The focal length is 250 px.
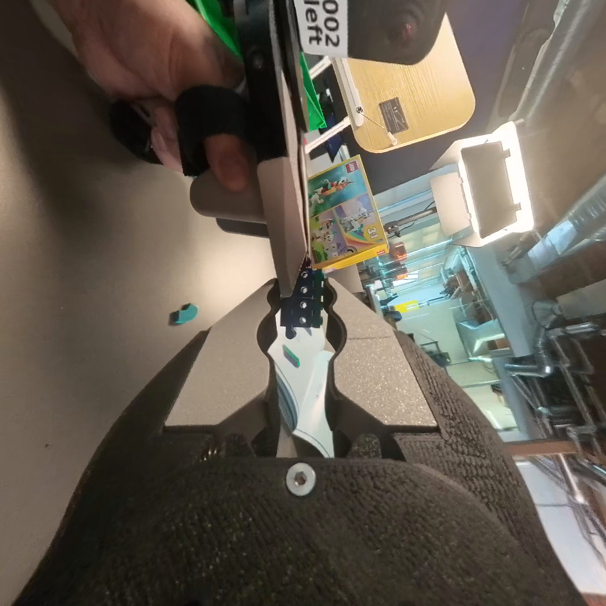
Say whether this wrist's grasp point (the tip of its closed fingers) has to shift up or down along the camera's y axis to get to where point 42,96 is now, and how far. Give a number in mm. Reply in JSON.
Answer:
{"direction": "up", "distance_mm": 88}

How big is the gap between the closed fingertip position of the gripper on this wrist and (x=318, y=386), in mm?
203

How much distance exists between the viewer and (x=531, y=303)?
423.6 cm

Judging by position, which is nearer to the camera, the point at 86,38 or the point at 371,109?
the point at 86,38

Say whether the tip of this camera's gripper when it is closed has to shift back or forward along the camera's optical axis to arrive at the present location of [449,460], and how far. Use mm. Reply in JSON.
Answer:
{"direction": "back", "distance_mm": 97}

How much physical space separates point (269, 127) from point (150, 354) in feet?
0.418

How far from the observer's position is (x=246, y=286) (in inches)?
9.89

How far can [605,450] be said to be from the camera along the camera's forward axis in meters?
3.417

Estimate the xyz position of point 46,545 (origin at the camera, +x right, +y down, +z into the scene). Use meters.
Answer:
(-0.086, 0.081, 0.085)

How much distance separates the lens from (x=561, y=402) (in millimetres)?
4083

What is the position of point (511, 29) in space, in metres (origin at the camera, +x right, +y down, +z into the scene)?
(1.062, -1.393, 1.295)

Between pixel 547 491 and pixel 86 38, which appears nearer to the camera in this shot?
pixel 86 38

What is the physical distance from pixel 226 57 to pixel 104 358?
0.525ft

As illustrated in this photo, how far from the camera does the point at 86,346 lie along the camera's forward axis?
0.368ft

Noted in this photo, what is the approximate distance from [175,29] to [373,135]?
48.3cm

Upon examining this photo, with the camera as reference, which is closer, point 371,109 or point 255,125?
point 255,125

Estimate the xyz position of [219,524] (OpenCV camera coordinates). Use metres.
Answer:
(-0.015, 0.039, 0.044)

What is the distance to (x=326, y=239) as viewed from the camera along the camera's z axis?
48.1 cm

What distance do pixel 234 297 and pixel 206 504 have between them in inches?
7.43

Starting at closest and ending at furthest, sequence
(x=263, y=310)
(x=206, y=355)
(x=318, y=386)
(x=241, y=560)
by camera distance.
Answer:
(x=241, y=560)
(x=206, y=355)
(x=263, y=310)
(x=318, y=386)

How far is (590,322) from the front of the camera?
2.952 m

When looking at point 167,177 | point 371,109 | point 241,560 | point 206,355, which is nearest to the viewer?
point 241,560

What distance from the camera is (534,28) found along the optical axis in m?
1.220

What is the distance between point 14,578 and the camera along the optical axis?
7.7 centimetres

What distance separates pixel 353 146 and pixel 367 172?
281 mm

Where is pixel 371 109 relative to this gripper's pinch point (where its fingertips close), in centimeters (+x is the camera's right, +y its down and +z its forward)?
(13.6, -37.1, 35.1)

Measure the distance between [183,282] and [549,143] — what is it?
15.199ft
